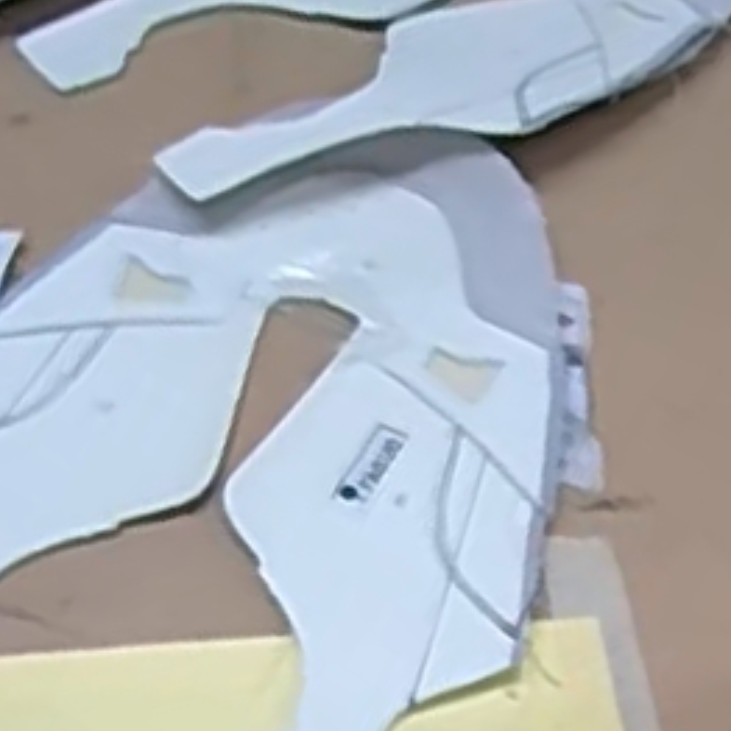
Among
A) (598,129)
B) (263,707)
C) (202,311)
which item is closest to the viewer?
(263,707)

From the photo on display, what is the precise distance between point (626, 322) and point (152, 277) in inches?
6.24

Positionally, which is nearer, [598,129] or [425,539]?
[425,539]

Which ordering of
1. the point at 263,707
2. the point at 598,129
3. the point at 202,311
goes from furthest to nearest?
the point at 598,129
the point at 202,311
the point at 263,707

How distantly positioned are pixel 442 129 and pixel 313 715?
8.81 inches

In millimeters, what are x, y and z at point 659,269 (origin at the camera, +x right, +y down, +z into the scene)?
(101, -32, 579)

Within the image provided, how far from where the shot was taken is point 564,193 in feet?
1.934

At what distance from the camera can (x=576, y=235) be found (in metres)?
0.579

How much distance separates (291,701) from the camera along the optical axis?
1.502 feet

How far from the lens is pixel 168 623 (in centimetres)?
47.5

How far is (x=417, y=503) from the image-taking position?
0.504m

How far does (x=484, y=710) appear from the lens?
1.506ft

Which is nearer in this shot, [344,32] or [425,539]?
[425,539]

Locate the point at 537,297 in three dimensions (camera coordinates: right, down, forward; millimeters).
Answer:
(56, -22, 551)

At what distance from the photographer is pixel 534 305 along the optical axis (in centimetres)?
54.8

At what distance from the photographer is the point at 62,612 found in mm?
476

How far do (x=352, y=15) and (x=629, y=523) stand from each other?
0.252 m

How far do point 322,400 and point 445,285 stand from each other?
0.201ft

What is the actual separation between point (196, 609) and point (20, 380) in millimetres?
101

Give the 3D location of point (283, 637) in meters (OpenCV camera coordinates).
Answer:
(-0.024, 0.078, 0.471)

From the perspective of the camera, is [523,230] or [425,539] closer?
[425,539]

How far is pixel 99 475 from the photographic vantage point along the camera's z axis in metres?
0.505

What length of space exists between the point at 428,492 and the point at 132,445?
0.093m
